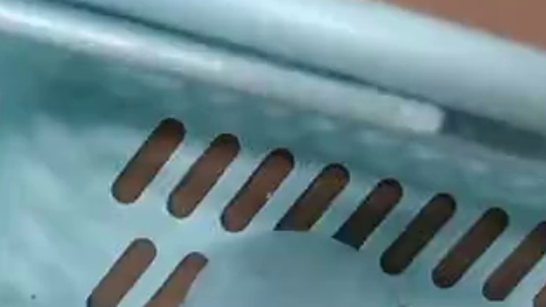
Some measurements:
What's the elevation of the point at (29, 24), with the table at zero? roughly 15cm
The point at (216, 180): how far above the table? roughly 0cm
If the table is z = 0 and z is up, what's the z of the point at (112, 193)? roughly 0cm
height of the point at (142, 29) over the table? roughly 15cm
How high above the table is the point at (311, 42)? roughly 15cm
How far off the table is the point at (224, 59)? roughly 15cm
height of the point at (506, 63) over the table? roughly 15cm
